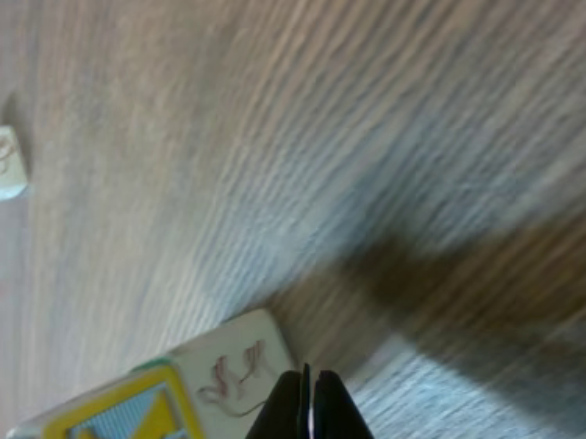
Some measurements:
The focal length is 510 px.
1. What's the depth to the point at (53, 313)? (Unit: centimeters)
27.4 centimeters
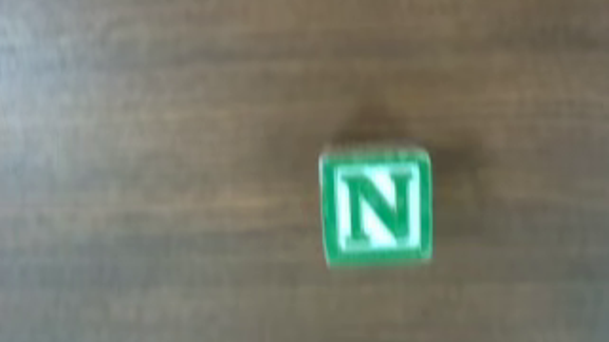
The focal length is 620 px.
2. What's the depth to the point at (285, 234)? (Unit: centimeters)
20.1 centimeters
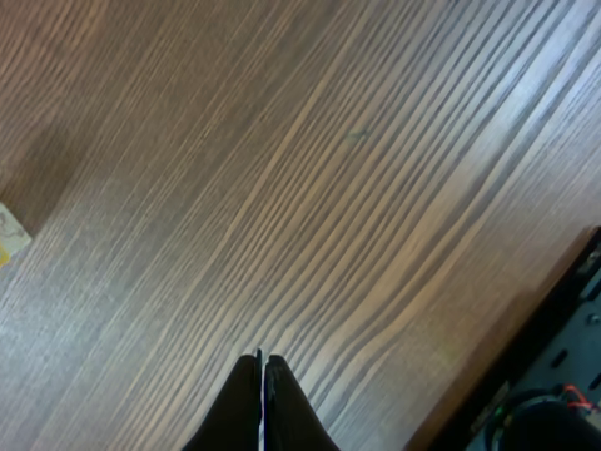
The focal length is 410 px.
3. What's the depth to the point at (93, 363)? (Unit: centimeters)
25.9 centimeters
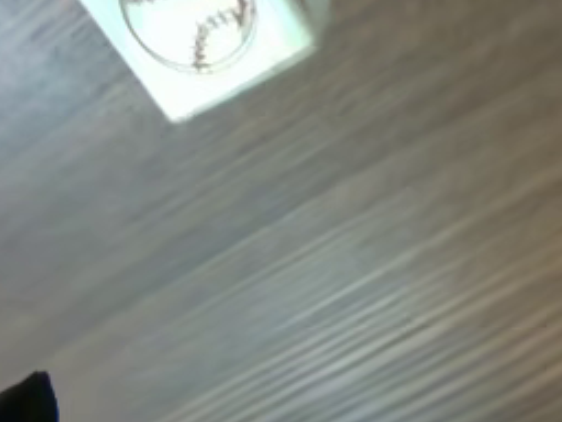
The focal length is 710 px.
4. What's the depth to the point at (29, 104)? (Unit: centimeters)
23.0 centimeters
